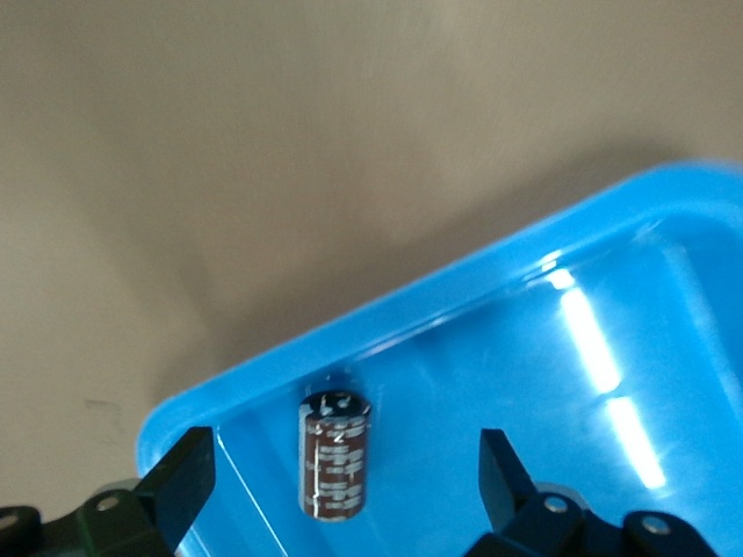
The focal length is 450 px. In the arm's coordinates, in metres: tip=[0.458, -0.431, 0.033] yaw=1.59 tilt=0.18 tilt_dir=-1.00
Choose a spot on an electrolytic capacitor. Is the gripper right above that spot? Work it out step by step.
Electrolytic capacitor: pixel (337, 454)
Where the gripper would land: (356, 429)
Error right in the image ≈ -0.008 m
Error up in the image ≈ -0.010 m
Image right, in the arm's axes = (cos(yaw), sin(yaw)) = (cos(1.59), sin(1.59)) = (-0.019, 1.000)
Image up, in the arm's axes = (-sin(yaw), cos(yaw)) = (-1.000, -0.019)
Move = error right × image right + error up × image up = -0.008 × (-0.019, 1.000) + (-0.010) × (-1.000, -0.019) = (0.010, -0.008) m
New position = tip + move = (0.458, -0.431) + (0.010, -0.008) = (0.468, -0.439) m
Distance to move = √(0.010² + (-0.008)²) = 0.013 m
Lined up (within 0.02 m)? 0.013 < 0.02, so yes
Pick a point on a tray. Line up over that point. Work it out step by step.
Tray: pixel (489, 383)
Where the gripper would land: (356, 429)
Error right in the image ≈ 0.053 m
Error up in the image ≈ 0.014 m
Image right, in the arm's axes = (cos(yaw), sin(yaw)) = (cos(1.59), sin(1.59)) = (-0.019, 1.000)
Image up, in the arm's axes = (-sin(yaw), cos(yaw)) = (-1.000, -0.019)
Move = error right × image right + error up × image up = 0.053 × (-0.019, 1.000) + 0.014 × (-1.000, -0.019) = (-0.015, 0.053) m
New position = tip + move = (0.458, -0.431) + (-0.015, 0.053) = (0.443, -0.378) m
Distance to move = √((-0.015)² + 0.053²) = 0.055 m
Lined up before moving (within 0.02 m)? 0.055 ≥ 0.02, so no
